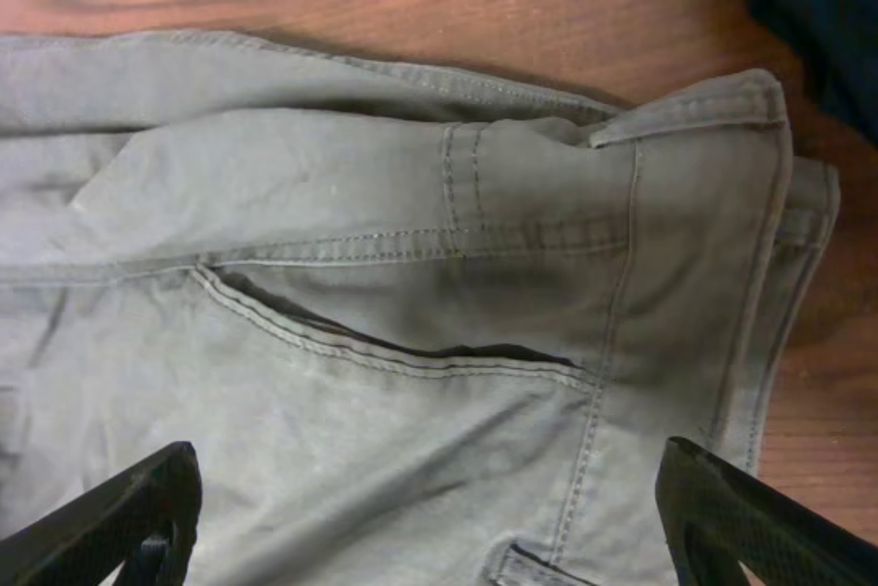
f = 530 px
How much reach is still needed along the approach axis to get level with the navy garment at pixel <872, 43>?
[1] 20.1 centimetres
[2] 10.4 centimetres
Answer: 2
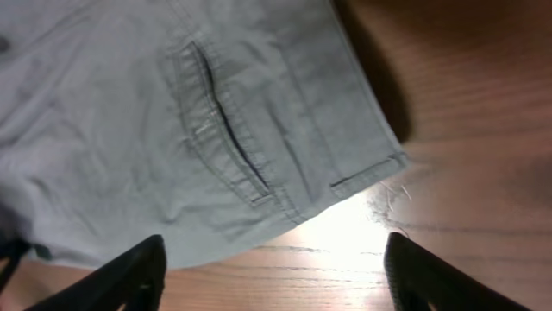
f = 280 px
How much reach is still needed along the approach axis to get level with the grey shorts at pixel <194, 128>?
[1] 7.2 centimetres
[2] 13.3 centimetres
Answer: 2
